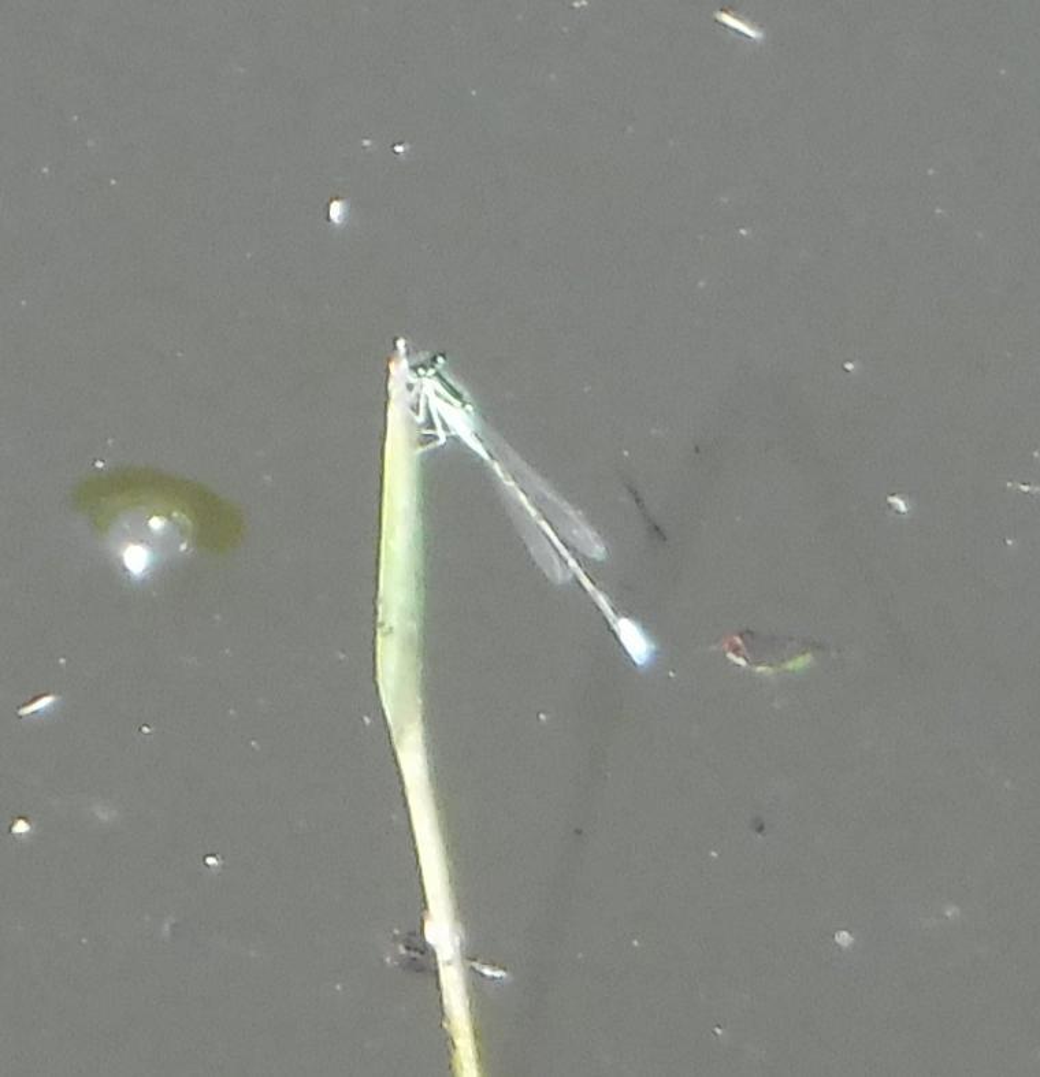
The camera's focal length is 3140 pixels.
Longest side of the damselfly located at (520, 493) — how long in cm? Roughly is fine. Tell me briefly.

About 3 centimetres, I think.

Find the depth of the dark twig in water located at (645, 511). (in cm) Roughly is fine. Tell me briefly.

23 centimetres from the camera.

